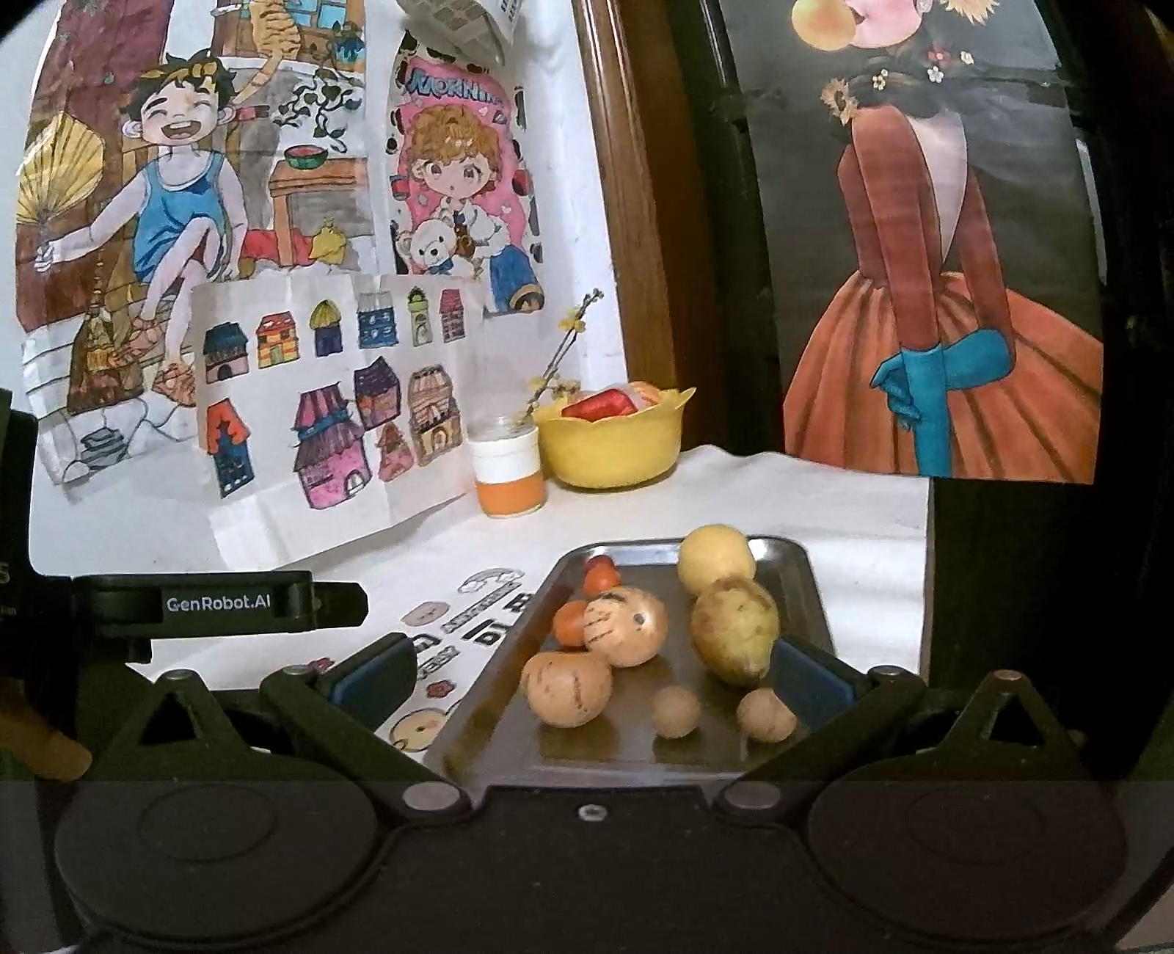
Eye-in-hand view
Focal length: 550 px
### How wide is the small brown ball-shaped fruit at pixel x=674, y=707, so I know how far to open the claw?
Around 24 mm.

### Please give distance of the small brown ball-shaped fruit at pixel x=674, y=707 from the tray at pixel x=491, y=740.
Around 101 mm.

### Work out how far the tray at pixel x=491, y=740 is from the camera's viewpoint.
Around 276 mm.

